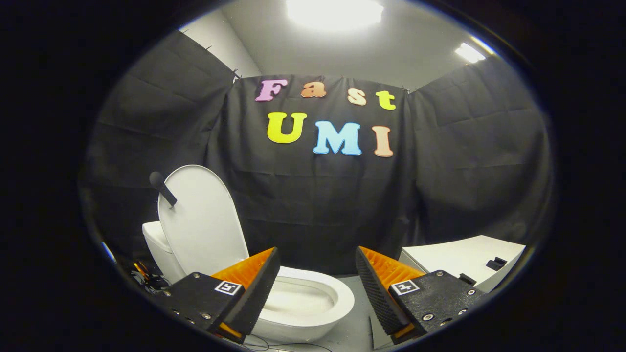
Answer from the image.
The depth of point 288,204 is 107.9 cm.
The vector from point 318,147 to point 320,140 has a length of 6.8 cm.
The depth of point 240,173 is 103.6 cm.
The estimated depth of point 390,134 from the camera is 113.1 cm.
The distance from the camera to point 320,140 is 109.1 cm.
Point 373,104 appears at a camera distance of 112.9 cm.
